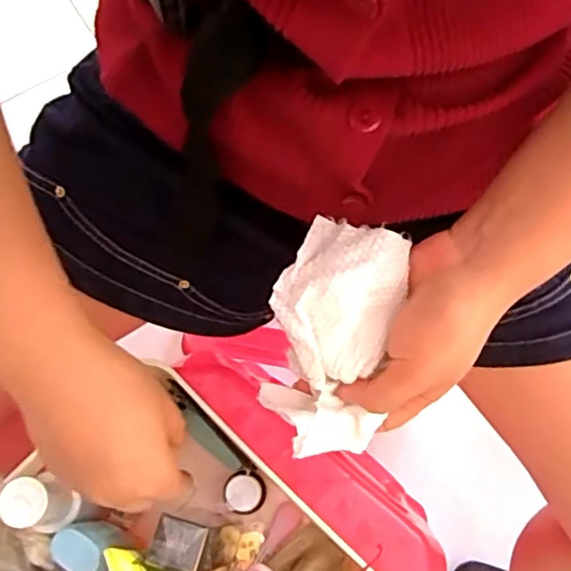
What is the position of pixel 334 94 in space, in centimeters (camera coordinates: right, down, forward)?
(2.4, -8.9, 28.9)

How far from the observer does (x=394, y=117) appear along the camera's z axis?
289 mm

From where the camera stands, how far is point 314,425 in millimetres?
313

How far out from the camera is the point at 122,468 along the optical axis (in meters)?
0.294

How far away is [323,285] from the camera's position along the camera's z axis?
0.307 metres

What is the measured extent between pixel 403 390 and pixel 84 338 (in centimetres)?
15.7

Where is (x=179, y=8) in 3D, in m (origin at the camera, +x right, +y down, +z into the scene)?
(-0.050, -0.131, 0.298)

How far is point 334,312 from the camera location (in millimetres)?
308

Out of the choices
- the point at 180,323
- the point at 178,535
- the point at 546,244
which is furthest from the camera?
the point at 180,323

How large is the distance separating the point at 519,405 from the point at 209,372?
0.248m

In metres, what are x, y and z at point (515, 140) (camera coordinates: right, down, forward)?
(0.128, -0.081, 0.335)

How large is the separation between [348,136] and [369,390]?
5.09 inches

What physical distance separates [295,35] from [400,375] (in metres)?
0.162

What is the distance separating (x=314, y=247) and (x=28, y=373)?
0.501 feet

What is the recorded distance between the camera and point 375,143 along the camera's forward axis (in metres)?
0.293

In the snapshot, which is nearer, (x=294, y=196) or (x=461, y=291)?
(x=461, y=291)

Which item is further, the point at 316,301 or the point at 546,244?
the point at 316,301

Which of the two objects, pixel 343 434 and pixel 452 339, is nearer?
pixel 452 339

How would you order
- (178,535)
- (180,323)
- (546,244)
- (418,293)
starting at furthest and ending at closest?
(180,323), (178,535), (418,293), (546,244)

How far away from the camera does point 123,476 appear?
11.61 inches

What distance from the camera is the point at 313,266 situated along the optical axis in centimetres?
31.7

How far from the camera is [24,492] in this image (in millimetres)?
347
